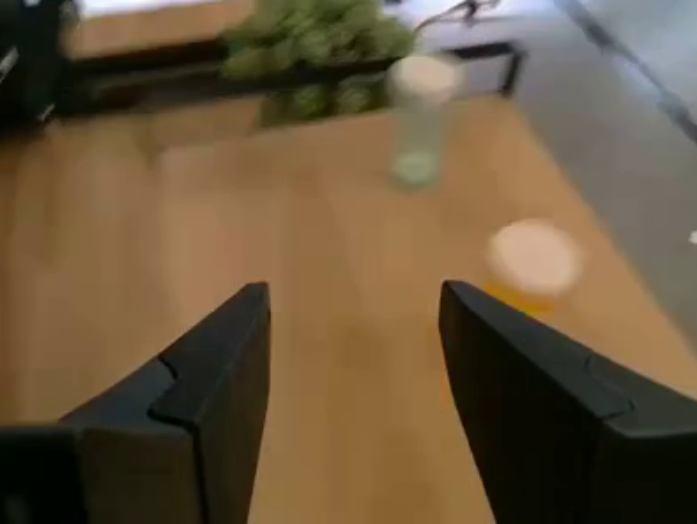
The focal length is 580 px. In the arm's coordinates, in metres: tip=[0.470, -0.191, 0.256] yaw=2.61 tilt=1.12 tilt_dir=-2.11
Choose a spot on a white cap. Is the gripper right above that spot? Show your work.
White cap: at (533, 250)
Spot straight below the gripper: (338, 490)
Error right in the picture ~ 0.060 m
Error up in the picture ~ 0.052 m
Picture right, in the arm's axes = (cos(yaw), sin(yaw)) = (cos(2.61), sin(2.61)) = (-0.862, 0.507)
Picture up, in the arm's axes = (-sin(yaw), cos(yaw)) = (-0.507, -0.862)
Move = error right * picture right + error up * picture up = 0.060 * (-0.862, 0.507) + 0.052 * (-0.507, -0.862) = (-0.078, -0.014) m
New position = tip + move = (0.470, -0.191) + (-0.078, -0.014) = (0.392, -0.205) m
Distance to move = sqrt((-0.078)**2 + (-0.014)**2) = 0.079 m
Lined up (within 0.02 m)? 0.079 >= 0.02, so no
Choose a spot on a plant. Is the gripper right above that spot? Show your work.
Plant: at (317, 25)
Spot straight below the gripper: (338, 490)
Error right in the picture ~ -0.006 m
Error up in the picture ~ 0.313 m
Picture right, in the arm's axes = (cos(yaw), sin(yaw)) = (cos(2.61), sin(2.61)) = (-0.862, 0.507)
Picture up, in the arm's axes = (-sin(yaw), cos(yaw)) = (-0.507, -0.862)
Move = error right * picture right + error up * picture up = -0.006 * (-0.862, 0.507) + 0.313 * (-0.507, -0.862) = (-0.154, -0.273) m
New position = tip + move = (0.470, -0.191) + (-0.154, -0.273) = (0.316, -0.464) m
Distance to move = sqrt((-0.154)**2 + (-0.273)**2) = 0.313 m
Lined up (within 0.02 m)? 0.313 >= 0.02, so no
